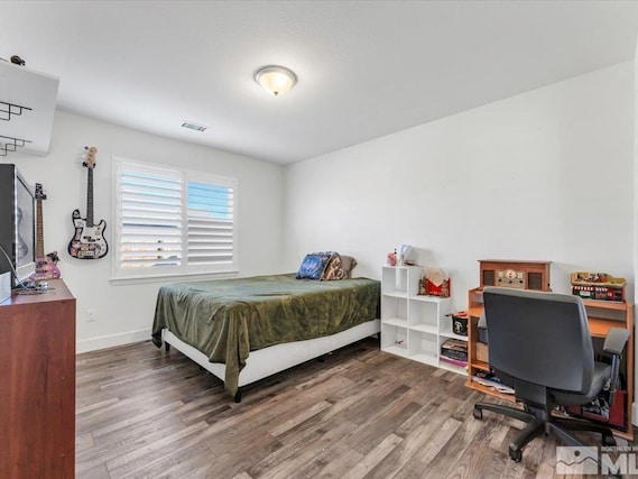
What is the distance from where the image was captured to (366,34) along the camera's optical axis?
1.99 metres

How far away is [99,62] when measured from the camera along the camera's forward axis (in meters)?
2.24

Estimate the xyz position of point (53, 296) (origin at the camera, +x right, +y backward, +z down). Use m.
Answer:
(-1.14, -1.28, 0.25)

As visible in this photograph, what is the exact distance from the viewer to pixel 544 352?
1.67 meters

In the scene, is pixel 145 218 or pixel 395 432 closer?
pixel 395 432

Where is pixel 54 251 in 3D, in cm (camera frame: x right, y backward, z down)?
(-274, -308, 13)

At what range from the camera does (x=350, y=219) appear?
4203 mm

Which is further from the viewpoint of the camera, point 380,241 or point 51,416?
point 380,241

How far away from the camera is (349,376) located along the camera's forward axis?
2767 millimetres

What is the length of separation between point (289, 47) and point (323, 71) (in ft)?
1.25

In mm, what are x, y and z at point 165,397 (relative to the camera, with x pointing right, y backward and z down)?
(-1201, -2338, 1235)

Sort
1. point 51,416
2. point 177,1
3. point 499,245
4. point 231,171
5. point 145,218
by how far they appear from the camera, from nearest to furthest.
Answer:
point 51,416 → point 177,1 → point 499,245 → point 145,218 → point 231,171

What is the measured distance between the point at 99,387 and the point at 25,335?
5.73ft

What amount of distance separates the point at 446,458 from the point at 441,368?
1309mm

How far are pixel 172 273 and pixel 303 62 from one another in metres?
2.99

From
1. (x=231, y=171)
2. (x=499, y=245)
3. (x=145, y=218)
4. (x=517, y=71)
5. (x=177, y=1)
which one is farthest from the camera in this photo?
(x=231, y=171)

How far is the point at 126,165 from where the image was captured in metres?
3.52

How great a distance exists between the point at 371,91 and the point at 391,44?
64 cm

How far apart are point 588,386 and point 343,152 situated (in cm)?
355

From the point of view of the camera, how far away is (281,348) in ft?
8.54

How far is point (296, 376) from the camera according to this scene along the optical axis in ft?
9.05

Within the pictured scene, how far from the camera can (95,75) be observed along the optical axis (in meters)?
2.43

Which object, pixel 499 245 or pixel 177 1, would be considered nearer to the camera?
pixel 177 1
